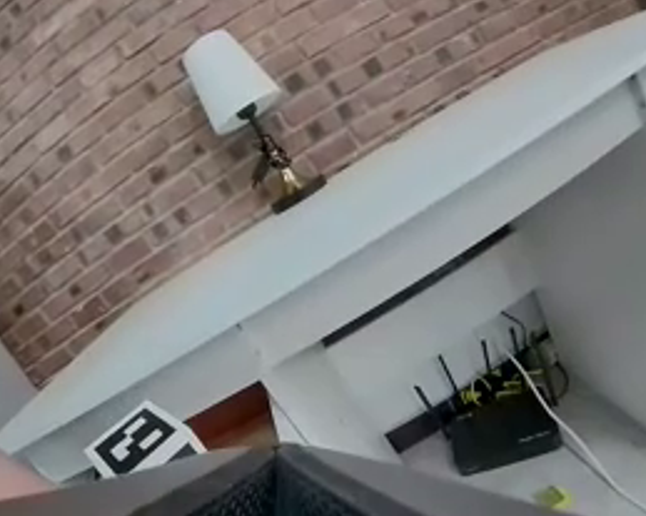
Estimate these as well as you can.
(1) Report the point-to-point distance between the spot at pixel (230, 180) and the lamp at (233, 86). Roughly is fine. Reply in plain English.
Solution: From the spot at pixel (230, 180) to the lamp at (233, 86) it is 24cm.
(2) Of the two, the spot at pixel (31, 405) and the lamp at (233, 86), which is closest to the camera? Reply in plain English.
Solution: Of the spot at pixel (31, 405) and the lamp at (233, 86), nearest the camera position is the spot at pixel (31, 405).
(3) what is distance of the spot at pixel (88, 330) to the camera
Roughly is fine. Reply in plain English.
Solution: The camera sees the spot at pixel (88, 330) at a depth of 87cm.
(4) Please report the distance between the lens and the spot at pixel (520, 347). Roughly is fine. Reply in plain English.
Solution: The spot at pixel (520, 347) appears at a camera distance of 94cm.
